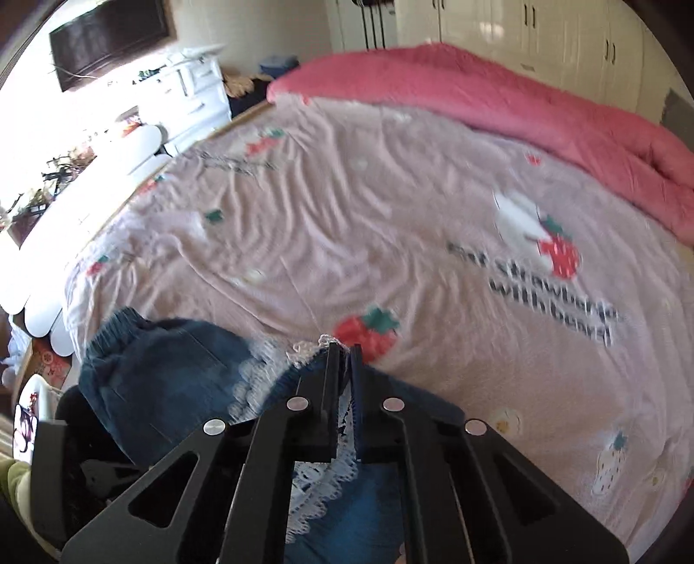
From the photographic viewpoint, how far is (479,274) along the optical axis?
265 mm

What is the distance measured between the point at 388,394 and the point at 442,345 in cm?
16.2

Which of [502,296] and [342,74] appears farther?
[342,74]

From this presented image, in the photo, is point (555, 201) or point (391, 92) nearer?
point (555, 201)

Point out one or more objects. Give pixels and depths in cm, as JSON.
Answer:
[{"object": "bed sheet", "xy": [391, 217], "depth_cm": 33.1}, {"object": "deep pink blanket", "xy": [499, 96], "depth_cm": 41.0}]

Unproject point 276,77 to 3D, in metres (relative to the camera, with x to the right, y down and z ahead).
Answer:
(-0.545, -1.668, 1.605)

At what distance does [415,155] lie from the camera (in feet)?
1.356

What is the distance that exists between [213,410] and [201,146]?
683mm

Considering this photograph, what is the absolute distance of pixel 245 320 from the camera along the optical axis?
26.7 cm

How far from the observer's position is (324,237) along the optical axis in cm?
31.9

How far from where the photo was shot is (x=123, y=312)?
221 millimetres

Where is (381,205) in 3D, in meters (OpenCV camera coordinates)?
(0.049, -0.108, 0.347)

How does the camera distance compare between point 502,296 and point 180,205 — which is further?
point 180,205

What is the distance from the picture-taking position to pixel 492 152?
39.5 cm

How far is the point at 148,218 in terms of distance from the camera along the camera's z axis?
0.400 m

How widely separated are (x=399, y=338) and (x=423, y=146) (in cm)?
37.0

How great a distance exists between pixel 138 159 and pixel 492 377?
1.581 m

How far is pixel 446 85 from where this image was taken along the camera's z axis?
0.466 m
